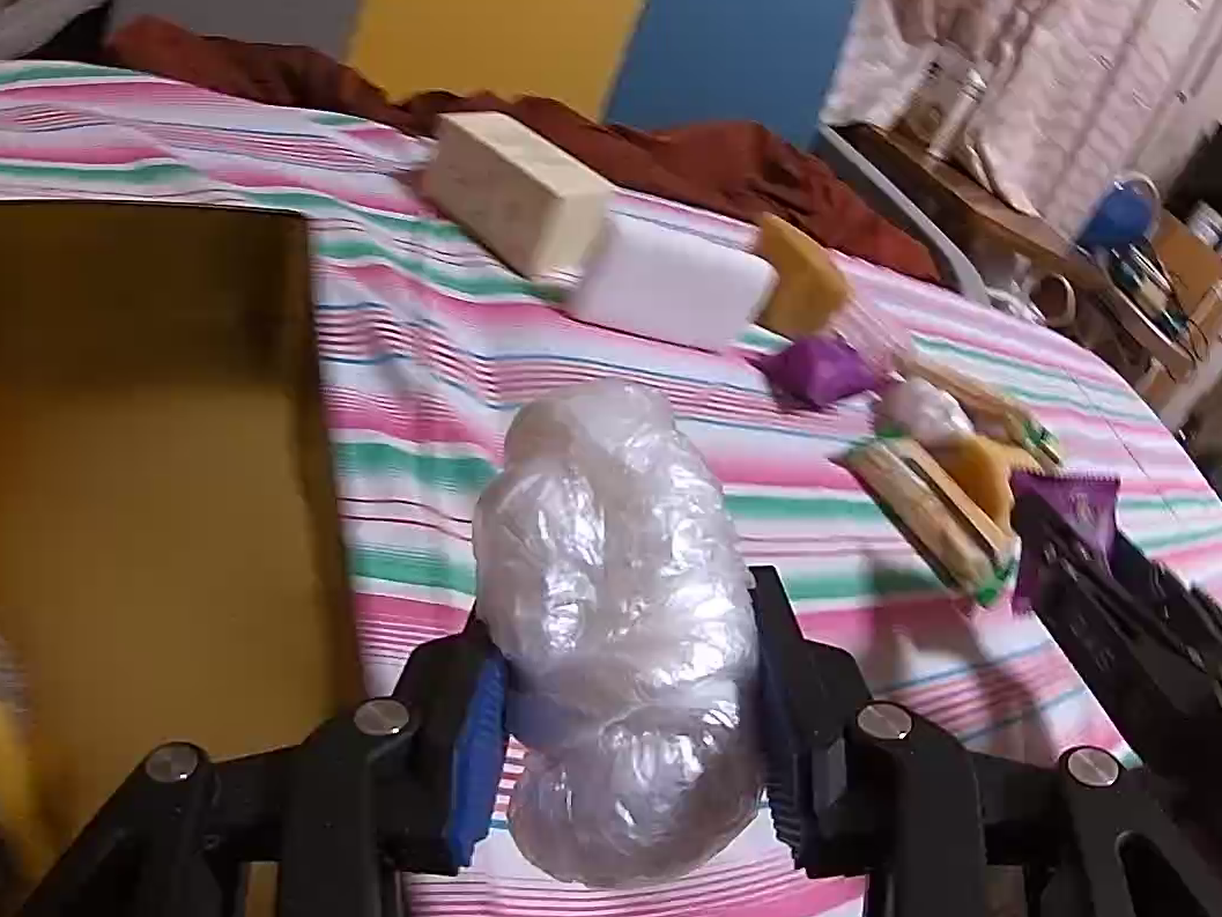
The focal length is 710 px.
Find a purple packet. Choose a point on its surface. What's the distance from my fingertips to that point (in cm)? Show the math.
Where the fingertips would meet: at (626, 580), depth: about 13.1 cm
Purple packet: at (816, 368), depth: about 37.3 cm
Forward = object depth - fingertip depth = 37.3 - 13.1 = 24.2 cm
Right of the fingertips: about 10.2 cm
Down from the fingertips: about -5.0 cm
Straight-line distance = sqrt(forward^2 + right^2 + down^2) = sqrt(24.2^2 + 10.2^2 + (-5.0)^2) = 26.7 cm
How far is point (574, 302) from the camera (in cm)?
35.3
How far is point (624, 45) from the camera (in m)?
0.95
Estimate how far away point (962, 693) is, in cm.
26.2
